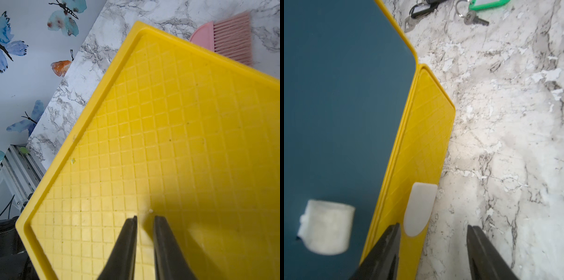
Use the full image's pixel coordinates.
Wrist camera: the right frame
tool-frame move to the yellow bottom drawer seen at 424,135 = left: 1 cm, then up: 4 cm, then forward: 4 cm
